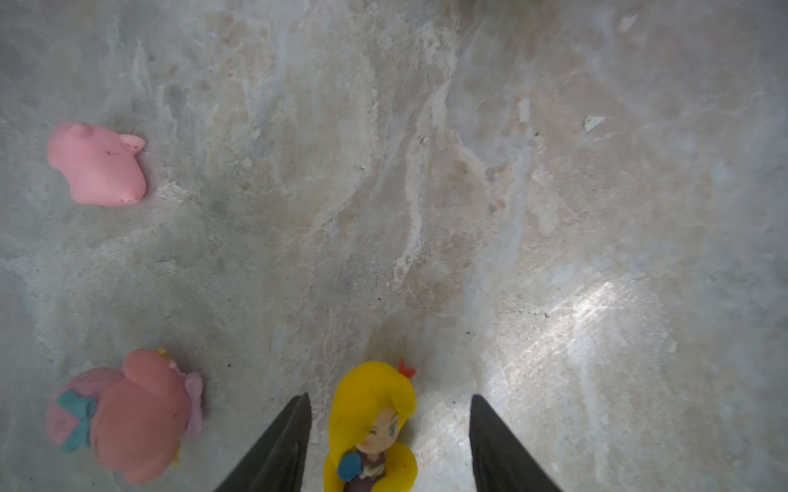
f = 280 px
If I poke the right side of the pink pig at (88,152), as seen in the image, does it move closer to the yellow-haired doll?
No.

Is a small rightward camera yaw a good way to centre the pink pig?
No.

